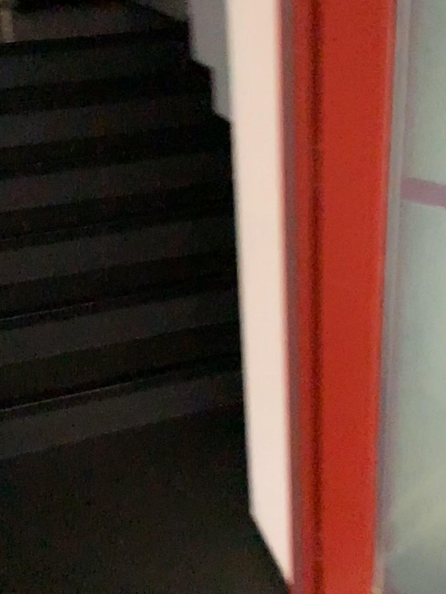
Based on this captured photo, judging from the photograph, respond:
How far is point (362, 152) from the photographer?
1309 millimetres

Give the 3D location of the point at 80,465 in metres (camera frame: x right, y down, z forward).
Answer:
(-0.43, 0.51, 2.50)

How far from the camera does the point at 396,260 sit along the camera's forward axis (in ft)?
4.71

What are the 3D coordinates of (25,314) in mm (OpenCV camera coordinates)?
(-654, 58, 2770)

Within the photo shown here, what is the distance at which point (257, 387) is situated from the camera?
6.62 ft

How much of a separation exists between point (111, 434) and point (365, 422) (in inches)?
49.7

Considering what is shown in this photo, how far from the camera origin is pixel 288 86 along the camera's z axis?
145cm

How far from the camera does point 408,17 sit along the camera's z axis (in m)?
1.21

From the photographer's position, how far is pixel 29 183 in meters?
3.07

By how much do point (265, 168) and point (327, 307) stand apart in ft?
1.11

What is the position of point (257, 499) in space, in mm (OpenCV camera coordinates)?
(91, 527, 2142)

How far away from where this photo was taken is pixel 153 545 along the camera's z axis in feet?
7.12

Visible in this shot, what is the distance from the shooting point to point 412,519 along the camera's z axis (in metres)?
1.58

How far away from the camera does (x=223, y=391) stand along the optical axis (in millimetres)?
2696
